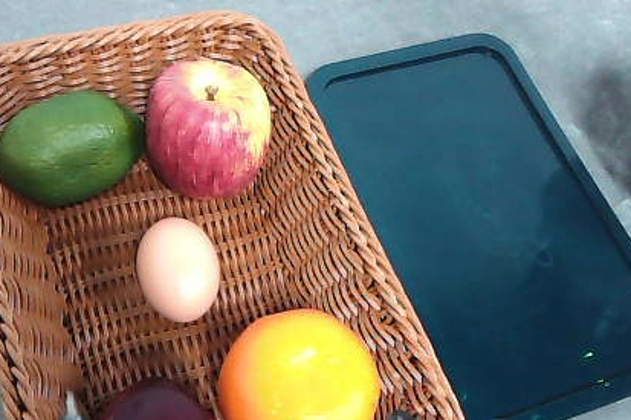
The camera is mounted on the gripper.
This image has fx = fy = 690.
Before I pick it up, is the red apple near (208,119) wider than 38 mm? yes
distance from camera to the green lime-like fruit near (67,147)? 366 mm
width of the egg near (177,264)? 44 mm
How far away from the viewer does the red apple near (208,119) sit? 362 mm
